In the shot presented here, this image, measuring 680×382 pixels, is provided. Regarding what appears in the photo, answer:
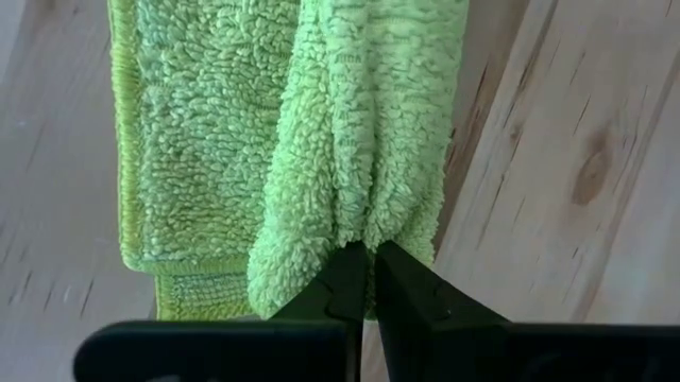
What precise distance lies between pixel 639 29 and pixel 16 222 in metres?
0.228

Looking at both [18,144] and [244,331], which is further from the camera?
[18,144]

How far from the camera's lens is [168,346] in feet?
0.113

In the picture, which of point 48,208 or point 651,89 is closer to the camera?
point 48,208

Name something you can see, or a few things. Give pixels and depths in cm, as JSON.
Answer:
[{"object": "pale yellow-green towel", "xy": [318, 149], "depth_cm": 9.9}]

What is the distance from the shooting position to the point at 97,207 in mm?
97

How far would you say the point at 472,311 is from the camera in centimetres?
6.2

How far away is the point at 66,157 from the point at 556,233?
17.9cm

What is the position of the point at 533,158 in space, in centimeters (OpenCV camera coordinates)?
(7.6, -1.4, 13.6)

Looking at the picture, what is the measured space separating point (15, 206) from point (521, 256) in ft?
0.566

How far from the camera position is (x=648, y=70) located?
147mm

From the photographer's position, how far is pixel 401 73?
9.9 centimetres

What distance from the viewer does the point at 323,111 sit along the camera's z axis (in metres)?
0.099

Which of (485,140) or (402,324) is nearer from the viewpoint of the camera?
(402,324)

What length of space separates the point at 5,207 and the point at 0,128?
0.81 inches

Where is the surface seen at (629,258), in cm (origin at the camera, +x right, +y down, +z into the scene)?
(14.0, 3.1, 16.6)

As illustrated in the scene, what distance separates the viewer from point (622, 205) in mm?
157

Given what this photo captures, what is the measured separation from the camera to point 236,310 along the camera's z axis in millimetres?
109
